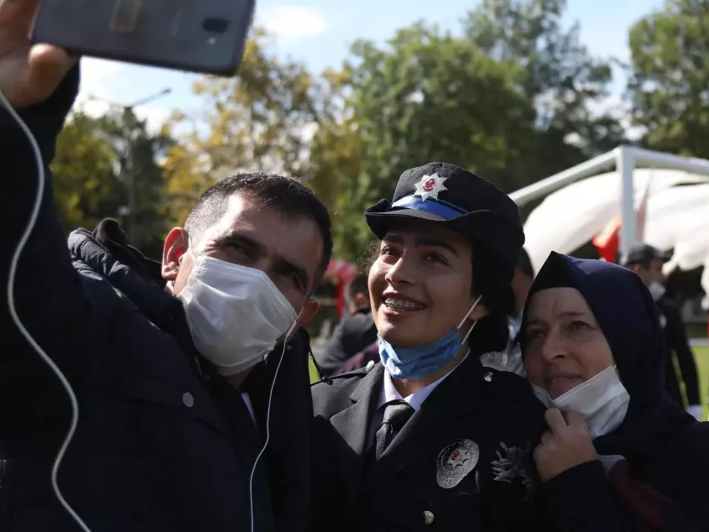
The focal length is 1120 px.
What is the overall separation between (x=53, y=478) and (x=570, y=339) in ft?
5.02

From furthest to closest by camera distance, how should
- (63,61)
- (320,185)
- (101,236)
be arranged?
1. (320,185)
2. (101,236)
3. (63,61)

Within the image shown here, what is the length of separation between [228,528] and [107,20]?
97cm

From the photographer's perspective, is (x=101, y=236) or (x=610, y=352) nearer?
(x=101, y=236)

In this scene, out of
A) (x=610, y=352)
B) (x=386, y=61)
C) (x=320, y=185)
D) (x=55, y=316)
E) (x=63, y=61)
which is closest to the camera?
(x=63, y=61)

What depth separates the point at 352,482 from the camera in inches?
107

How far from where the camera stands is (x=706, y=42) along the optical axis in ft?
161

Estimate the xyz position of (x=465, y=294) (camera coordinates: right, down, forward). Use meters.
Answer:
(0.29, 0.07, 2.95)

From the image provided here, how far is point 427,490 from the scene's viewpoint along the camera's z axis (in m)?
2.64

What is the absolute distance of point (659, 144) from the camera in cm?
4968

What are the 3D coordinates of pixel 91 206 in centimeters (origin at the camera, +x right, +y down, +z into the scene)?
(-1205, -275, 5169)

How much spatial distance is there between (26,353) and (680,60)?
51.3m

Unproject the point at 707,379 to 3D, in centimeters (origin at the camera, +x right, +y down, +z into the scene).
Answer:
(692, 223, 2172)

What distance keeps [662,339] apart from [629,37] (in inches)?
2040

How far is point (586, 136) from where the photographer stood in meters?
55.1

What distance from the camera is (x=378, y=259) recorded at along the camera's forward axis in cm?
309

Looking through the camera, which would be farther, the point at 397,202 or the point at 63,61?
the point at 397,202

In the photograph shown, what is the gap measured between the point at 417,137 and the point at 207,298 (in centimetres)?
4391

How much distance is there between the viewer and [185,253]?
2.54 meters

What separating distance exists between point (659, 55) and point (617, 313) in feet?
164

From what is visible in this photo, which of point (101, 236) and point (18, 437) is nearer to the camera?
point (18, 437)

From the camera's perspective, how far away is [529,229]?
9.60 metres

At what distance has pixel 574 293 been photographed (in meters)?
3.00
